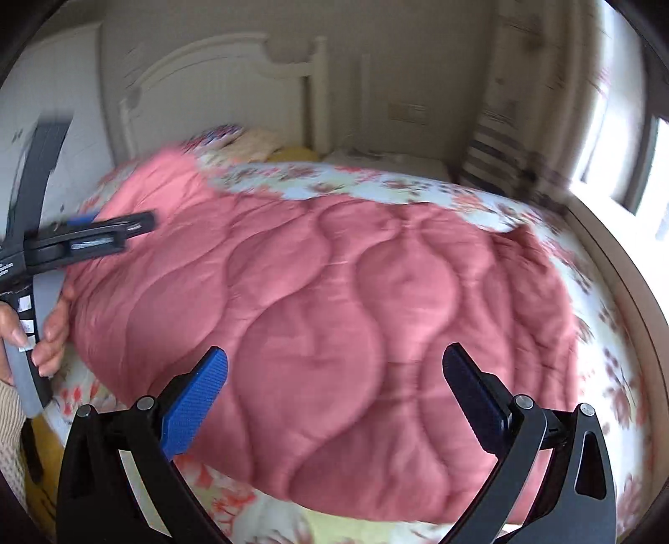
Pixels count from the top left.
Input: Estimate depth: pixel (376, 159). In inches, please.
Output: approximately 38 inches
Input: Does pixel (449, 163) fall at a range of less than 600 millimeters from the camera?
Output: no
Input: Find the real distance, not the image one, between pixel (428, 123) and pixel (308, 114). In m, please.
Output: approximately 0.53 meters
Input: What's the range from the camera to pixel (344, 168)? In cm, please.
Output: approximately 49 centimeters
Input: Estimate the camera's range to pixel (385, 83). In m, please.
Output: approximately 0.85 meters
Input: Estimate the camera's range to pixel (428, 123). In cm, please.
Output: approximately 92 centimeters
